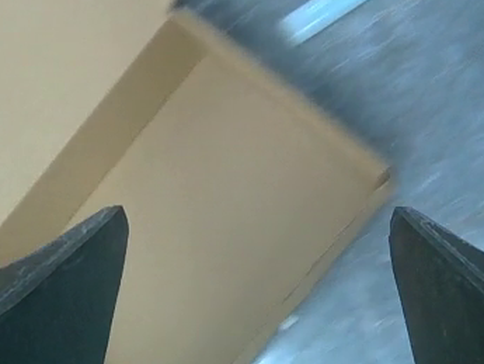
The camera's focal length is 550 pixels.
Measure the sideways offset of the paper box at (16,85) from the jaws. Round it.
7 inches to the left.
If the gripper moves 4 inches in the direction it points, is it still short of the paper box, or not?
Yes.
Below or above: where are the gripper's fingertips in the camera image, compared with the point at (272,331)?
Above.
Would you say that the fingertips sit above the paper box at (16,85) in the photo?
No.
